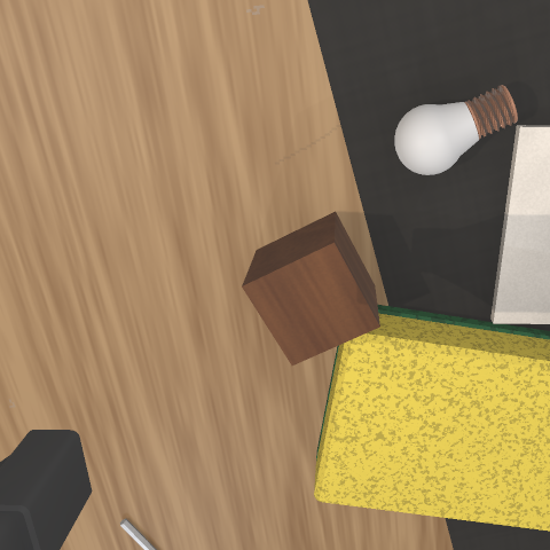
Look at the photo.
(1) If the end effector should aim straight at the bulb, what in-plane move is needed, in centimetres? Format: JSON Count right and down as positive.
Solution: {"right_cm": 3.2, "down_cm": -3.7}
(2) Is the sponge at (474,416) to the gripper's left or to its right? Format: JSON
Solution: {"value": "right"}
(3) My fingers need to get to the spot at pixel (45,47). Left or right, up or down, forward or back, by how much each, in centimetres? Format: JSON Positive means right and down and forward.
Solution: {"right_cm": -8.6, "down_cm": -5.8, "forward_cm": 10.9}
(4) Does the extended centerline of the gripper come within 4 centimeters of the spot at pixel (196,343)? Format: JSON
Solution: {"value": false}
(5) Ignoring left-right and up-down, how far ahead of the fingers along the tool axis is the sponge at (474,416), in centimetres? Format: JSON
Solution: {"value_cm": 8.4}
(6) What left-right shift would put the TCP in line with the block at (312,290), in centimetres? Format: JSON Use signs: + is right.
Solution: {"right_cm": -0.7}
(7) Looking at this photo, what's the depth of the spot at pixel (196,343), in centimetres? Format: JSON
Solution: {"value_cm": 20.6}
